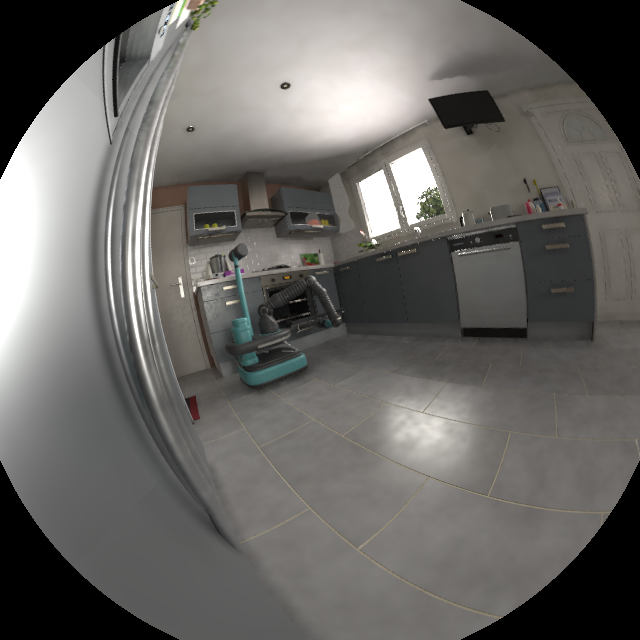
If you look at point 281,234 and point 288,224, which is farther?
point 281,234

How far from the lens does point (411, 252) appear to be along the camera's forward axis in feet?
5.448

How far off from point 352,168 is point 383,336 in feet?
8.069

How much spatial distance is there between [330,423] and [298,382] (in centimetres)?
59.4

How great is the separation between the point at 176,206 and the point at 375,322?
2.784 m

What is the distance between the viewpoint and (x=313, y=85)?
977mm

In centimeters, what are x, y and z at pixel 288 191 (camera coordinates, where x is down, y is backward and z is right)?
(-173.4, -245.6, -42.5)

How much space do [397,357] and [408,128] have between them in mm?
2620

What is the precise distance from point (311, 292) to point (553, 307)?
7.729 ft

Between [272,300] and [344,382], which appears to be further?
[272,300]

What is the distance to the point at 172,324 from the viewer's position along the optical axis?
1965mm

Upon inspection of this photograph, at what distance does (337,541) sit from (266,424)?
715 mm

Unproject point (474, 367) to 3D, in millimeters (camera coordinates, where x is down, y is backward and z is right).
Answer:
(286, -1006, 929)

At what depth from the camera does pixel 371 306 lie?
87.99 inches

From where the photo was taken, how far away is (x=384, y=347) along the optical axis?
1.832m

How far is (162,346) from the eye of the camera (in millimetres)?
563

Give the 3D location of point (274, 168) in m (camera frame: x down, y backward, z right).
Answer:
(-2.045, -2.285, -0.614)

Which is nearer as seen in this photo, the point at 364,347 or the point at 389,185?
the point at 364,347

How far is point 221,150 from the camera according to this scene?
1.605 meters

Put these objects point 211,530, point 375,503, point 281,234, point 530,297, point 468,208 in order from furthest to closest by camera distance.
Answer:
point 281,234 → point 468,208 → point 530,297 → point 375,503 → point 211,530

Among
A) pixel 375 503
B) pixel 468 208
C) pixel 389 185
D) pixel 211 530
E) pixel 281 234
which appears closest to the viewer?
pixel 211 530

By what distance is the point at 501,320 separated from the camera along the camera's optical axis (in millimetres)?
1185

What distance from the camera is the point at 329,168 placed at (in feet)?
8.325
